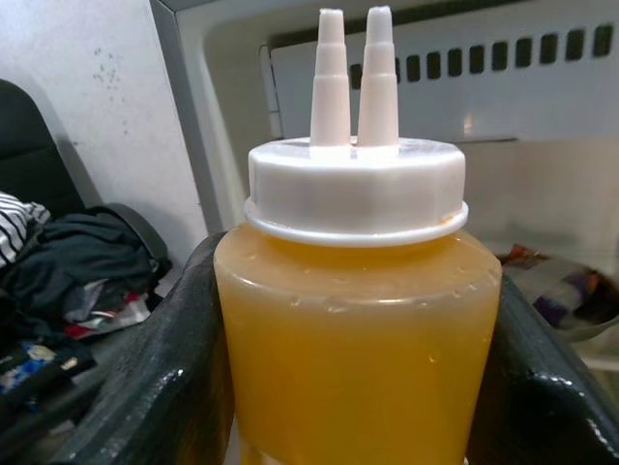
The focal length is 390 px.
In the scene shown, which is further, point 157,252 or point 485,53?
point 157,252

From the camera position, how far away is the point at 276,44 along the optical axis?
335 mm

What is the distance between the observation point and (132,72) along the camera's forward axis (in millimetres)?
861

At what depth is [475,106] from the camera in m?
0.308

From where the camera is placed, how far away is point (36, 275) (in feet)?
2.668

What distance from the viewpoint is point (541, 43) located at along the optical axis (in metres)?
0.278

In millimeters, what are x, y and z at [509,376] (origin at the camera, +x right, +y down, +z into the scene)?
(30, 22, 57)

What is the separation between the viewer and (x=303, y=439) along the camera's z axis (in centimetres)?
6.2

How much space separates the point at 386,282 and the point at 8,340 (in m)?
0.930

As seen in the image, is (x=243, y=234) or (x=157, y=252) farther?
(x=157, y=252)

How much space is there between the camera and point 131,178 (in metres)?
0.993

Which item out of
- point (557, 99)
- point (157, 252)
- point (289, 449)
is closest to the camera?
point (289, 449)

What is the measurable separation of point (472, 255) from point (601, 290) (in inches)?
17.61

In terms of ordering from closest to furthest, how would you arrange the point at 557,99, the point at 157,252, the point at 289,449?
the point at 289,449 → the point at 557,99 → the point at 157,252

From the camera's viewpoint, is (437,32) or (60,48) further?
(60,48)

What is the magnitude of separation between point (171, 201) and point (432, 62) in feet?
2.622

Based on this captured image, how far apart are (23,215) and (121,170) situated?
238mm

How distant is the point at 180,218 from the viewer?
98.1 cm

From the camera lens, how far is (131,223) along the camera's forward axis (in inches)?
36.24

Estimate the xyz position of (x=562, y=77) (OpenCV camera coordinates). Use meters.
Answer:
(0.188, -0.112, 0.281)

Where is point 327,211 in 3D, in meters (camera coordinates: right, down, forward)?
(0.003, -0.003, 0.056)

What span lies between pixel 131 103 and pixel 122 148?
126 millimetres

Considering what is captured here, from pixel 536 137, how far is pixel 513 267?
20.1 cm
